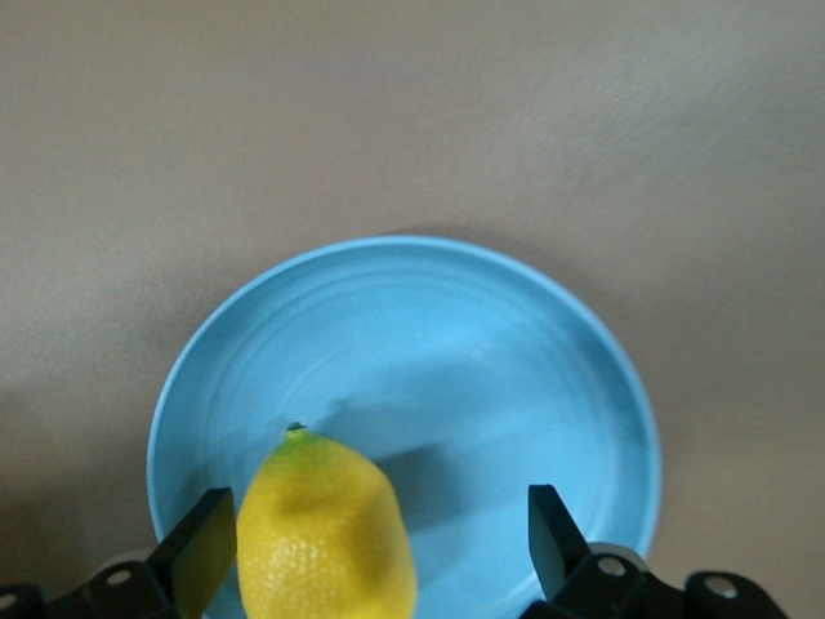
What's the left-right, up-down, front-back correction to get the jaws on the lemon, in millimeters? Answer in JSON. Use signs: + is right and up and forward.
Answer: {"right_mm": -17, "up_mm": -14, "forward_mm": -12}
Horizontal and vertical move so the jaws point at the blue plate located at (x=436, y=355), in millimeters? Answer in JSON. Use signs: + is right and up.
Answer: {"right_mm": 19, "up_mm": 39}
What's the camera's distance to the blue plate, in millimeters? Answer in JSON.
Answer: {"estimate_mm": 196}
